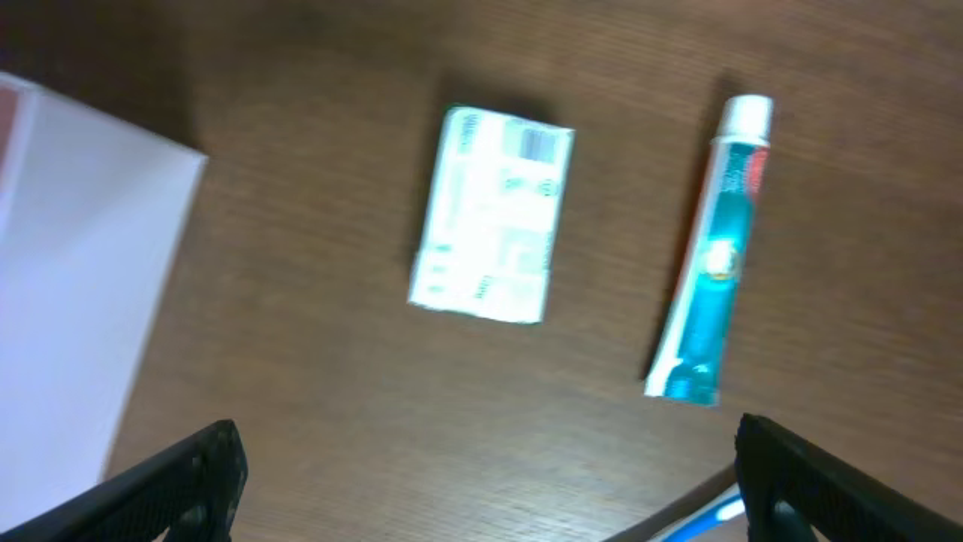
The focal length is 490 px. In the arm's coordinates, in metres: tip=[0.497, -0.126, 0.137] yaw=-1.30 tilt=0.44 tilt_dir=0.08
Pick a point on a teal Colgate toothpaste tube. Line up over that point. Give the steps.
Teal Colgate toothpaste tube: pixel (683, 375)
Where the gripper would land: (452, 340)
Gap right in the picture ≈ 0.112 m
Gap up in the picture ≈ -0.016 m
Picture right, in the arm's axes = (cos(yaw), sin(yaw)) = (cos(-1.30), sin(-1.30)) = (0.267, -0.964)
Picture up, in the arm's axes = (-sin(yaw), cos(yaw)) = (0.964, 0.267)
Move = gap right * picture right + gap up * picture up = 0.112 * (0.267, -0.964) + (-0.016) * (0.964, 0.267) = (0.014, -0.112) m
Goal = tip + move = (0.497, -0.126) + (0.014, -0.112) = (0.511, -0.238) m
Length of the move = sqrt(0.014^2 + (-0.112)^2) = 0.113 m
Lined up before the move (within 0.02 m)? 0.113 >= 0.02, so no
